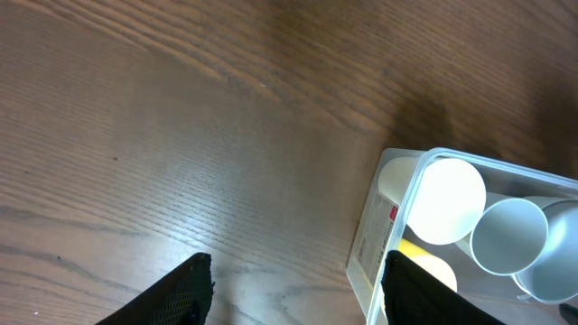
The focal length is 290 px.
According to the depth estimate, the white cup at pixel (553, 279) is 33.4 cm from the camera.
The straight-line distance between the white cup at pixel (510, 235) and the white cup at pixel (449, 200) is 10.0 cm.
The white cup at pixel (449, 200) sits 26.1 cm from the camera.
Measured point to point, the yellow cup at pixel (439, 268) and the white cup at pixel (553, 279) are 17.8 cm apart.
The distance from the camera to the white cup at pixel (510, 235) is 29.8 cm.
